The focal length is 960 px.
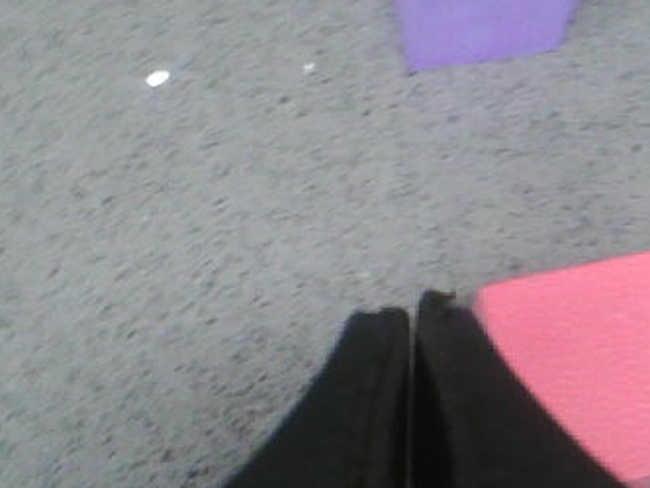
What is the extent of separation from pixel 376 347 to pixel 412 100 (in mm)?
263

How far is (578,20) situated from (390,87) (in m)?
0.083

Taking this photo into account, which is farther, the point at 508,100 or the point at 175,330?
the point at 508,100

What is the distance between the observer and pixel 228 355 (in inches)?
12.85

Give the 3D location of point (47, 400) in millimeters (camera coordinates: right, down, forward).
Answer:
(-87, 49, 323)

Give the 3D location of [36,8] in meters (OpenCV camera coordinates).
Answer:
(-0.112, -0.092, 0.381)

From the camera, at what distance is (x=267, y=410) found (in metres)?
0.319

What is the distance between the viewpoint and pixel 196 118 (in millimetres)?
361

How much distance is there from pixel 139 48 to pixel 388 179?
0.363 feet

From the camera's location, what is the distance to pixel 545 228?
0.339 meters

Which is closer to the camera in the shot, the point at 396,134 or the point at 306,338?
the point at 306,338

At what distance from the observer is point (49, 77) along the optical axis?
369 millimetres

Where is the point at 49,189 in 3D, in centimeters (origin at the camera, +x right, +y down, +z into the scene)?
(-9.7, -2.0, 35.1)

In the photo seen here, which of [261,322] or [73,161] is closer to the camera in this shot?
[261,322]

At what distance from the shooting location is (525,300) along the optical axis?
0.269 metres

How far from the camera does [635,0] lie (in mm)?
376

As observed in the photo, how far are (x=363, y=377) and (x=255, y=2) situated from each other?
0.302 metres

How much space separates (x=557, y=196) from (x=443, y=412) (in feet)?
0.865

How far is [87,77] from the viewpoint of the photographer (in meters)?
0.369

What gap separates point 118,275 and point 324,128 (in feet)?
0.294

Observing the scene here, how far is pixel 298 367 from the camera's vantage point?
0.324m
